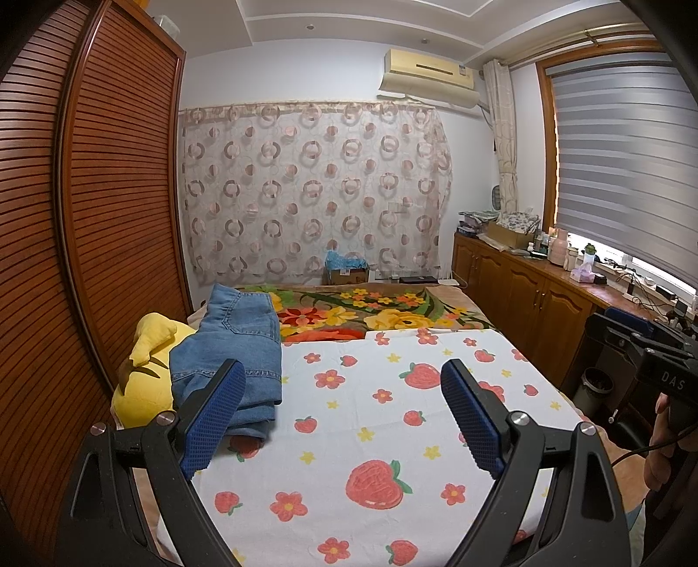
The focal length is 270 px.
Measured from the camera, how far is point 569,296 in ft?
3.39

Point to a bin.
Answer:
(593, 384)

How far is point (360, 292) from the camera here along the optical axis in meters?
1.46

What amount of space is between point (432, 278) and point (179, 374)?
2.13 meters

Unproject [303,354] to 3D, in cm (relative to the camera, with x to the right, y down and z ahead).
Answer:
(-7.8, 12.2, 52.7)

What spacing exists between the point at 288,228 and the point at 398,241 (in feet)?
2.92

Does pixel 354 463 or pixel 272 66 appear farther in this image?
pixel 272 66

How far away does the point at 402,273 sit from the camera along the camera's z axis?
2237 mm

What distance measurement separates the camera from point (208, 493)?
23.3 cm

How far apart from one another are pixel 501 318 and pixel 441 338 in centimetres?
134.8

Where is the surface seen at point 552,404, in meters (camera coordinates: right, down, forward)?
(0.384, 0.202, 0.348)

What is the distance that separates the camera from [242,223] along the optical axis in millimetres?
1994

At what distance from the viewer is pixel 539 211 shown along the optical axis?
1582 millimetres

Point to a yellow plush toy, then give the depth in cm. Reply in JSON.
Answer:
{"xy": [146, 375], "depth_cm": 48.1}

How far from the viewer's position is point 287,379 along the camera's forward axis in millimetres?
455

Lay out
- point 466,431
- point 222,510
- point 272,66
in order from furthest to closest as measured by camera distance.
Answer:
point 272,66, point 222,510, point 466,431

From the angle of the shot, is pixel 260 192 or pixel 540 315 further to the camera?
pixel 260 192

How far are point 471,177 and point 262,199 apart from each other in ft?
5.88

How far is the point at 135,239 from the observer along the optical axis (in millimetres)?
753

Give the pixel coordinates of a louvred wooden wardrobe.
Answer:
(87, 196)

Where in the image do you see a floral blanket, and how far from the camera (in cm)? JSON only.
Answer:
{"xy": [384, 314], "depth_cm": 120.4}

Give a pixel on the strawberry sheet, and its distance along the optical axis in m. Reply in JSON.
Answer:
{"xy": [371, 419], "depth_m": 0.373}
